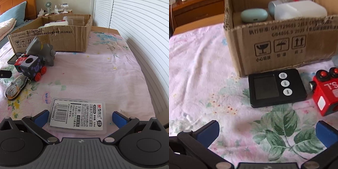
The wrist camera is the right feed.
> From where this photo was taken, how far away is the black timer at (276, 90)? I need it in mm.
The black timer at (276, 90) sits about 181 millimeters away.
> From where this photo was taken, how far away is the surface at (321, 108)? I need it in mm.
The surface at (321, 108) sits about 155 millimeters away.
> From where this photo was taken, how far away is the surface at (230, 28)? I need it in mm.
The surface at (230, 28) sits about 160 millimeters away.
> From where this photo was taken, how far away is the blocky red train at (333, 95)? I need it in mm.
The blocky red train at (333, 95) sits about 142 millimeters away.
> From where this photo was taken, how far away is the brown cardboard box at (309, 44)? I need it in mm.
The brown cardboard box at (309, 44) sits about 188 millimeters away.
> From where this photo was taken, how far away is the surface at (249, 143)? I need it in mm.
The surface at (249, 143) sits about 148 millimeters away.
